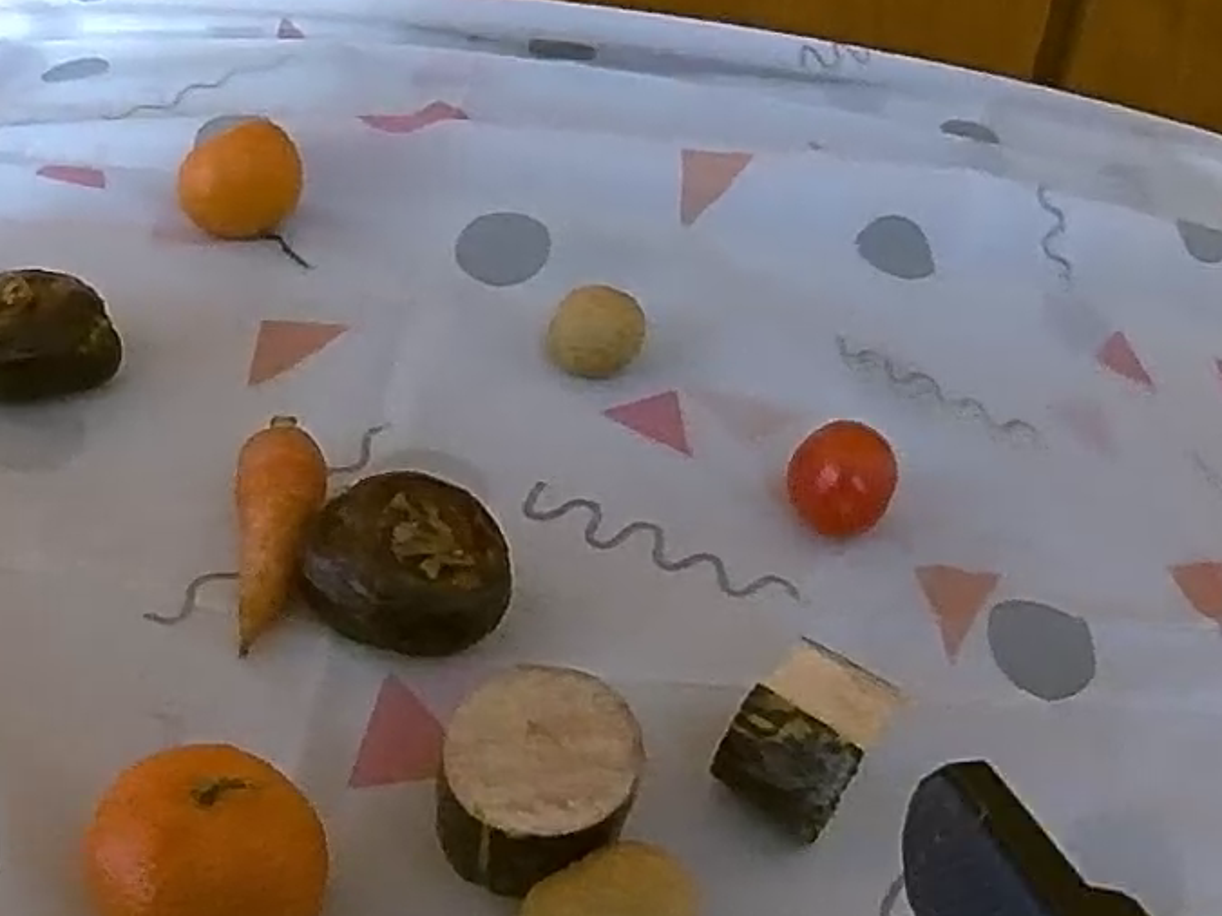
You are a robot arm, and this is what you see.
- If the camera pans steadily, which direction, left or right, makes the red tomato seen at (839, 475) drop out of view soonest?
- left
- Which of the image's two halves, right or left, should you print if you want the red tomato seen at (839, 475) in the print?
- right
